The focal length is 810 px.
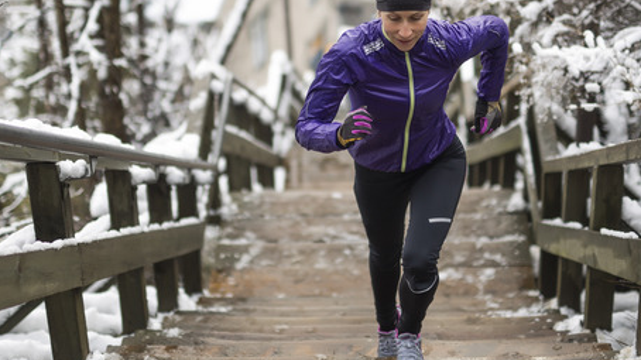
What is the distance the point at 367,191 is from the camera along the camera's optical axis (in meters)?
3.44

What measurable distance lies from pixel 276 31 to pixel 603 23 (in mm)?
24079

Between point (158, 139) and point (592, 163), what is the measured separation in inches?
118

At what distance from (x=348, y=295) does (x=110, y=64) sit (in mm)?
2960

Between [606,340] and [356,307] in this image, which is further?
[356,307]

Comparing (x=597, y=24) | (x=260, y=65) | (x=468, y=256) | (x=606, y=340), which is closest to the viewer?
(x=606, y=340)

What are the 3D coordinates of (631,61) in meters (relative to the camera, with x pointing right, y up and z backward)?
(1.49, 0.57, -3.88)

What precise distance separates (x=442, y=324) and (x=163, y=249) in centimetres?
157

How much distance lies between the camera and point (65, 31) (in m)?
7.65

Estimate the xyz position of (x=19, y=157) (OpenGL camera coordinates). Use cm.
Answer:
(-97, 7, -256)

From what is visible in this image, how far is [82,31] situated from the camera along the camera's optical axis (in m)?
8.21

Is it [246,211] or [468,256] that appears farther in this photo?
[246,211]

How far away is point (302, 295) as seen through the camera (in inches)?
218

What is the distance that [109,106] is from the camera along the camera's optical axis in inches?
273

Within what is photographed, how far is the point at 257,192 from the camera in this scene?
25.5 feet

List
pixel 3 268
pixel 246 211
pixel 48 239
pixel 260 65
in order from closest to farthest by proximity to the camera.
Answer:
1. pixel 3 268
2. pixel 48 239
3. pixel 246 211
4. pixel 260 65

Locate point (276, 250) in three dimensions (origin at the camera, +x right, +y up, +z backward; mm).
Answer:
(-343, -540, -6223)

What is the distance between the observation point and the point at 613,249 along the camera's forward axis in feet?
11.1

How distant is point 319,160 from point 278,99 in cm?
220

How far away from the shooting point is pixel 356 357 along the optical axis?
375 cm

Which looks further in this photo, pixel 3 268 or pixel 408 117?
pixel 408 117

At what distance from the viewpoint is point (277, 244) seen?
249 inches

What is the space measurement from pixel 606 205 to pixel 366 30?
144cm
